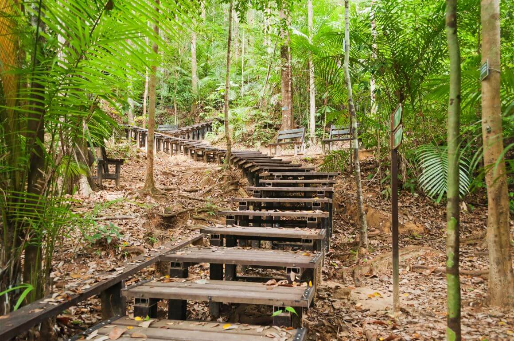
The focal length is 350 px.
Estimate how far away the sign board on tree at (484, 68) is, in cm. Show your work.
Edges: (486, 59), (480, 80)
Actual span ≈ 17.2 cm
Apparent span = √((486 − 480)² + (80 − 59)²) = 22 px
Depth = focal length × actual span ÷ apparent span = 350 × 17.2 ÷ 22 = 273.6 cm
